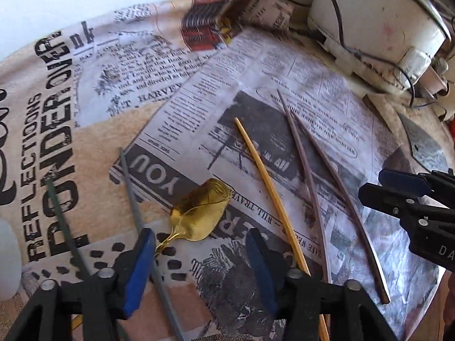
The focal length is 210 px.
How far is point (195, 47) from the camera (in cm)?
23.0
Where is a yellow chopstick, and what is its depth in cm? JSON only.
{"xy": [324, 337], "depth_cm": 11.0}
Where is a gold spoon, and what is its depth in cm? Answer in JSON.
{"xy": [195, 215], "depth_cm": 13.7}
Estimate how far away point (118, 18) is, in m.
0.188
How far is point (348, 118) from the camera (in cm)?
20.3
